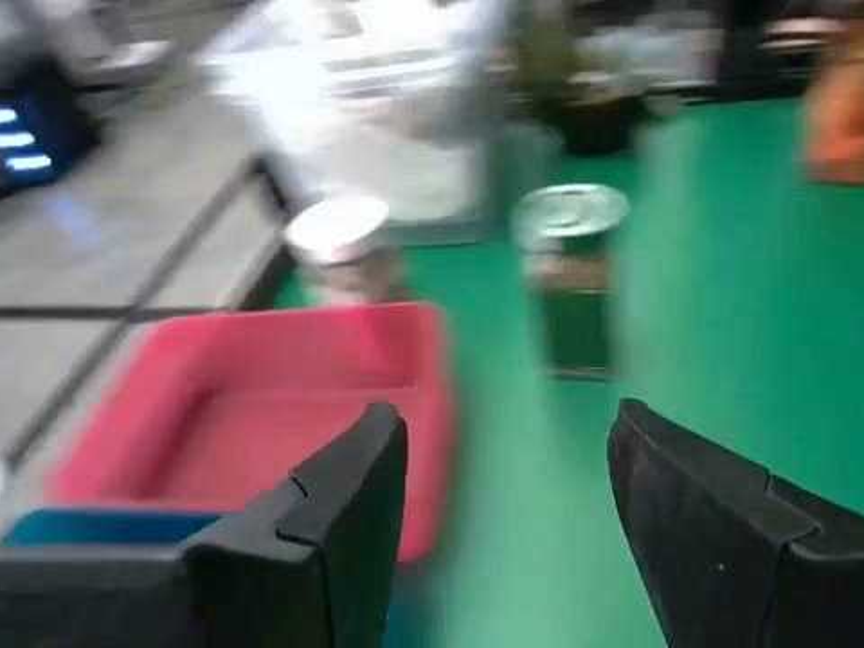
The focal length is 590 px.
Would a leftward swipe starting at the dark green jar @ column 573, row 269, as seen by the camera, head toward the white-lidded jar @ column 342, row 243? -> yes
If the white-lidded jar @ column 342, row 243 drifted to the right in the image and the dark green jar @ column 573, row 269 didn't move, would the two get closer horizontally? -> yes
